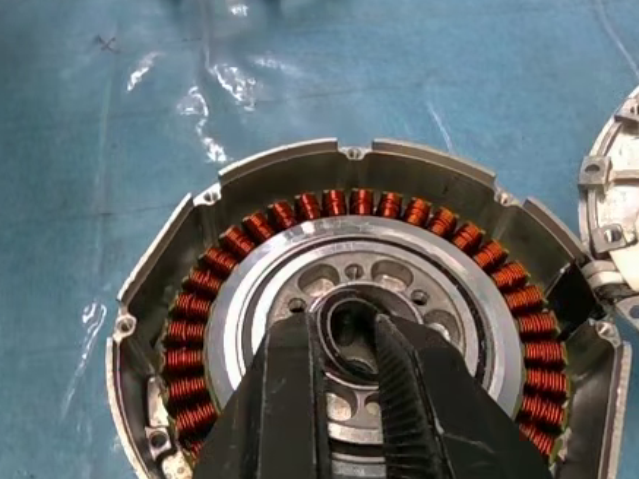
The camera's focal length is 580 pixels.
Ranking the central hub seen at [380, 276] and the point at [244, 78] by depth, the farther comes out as the point at [244, 78].
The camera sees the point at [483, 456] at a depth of 6.3 cm.
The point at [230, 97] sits 19.2 cm from the camera.
